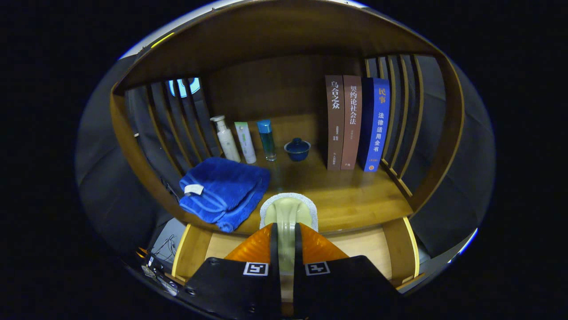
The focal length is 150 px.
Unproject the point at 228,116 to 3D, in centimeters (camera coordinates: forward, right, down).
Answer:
(46.2, -20.8, -20.2)

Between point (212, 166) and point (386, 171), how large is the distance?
45.2cm

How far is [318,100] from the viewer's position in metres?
0.40

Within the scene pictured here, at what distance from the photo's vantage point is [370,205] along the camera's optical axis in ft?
0.83

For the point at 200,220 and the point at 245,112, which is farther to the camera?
the point at 245,112

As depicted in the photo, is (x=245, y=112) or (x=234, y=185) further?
(x=245, y=112)

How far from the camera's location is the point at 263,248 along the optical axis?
0.286 ft

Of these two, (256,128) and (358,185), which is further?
(256,128)

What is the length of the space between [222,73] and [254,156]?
0.35 m

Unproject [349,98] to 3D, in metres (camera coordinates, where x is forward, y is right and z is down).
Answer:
(0.239, 0.125, -0.155)

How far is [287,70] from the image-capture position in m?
0.35

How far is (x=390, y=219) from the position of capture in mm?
210

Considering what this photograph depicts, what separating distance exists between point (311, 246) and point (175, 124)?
16.11 inches

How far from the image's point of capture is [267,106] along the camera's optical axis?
16.97 inches

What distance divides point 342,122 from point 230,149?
0.34 m

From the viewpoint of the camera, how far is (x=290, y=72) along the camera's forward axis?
0.35m

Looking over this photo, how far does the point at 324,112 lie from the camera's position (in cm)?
42.4
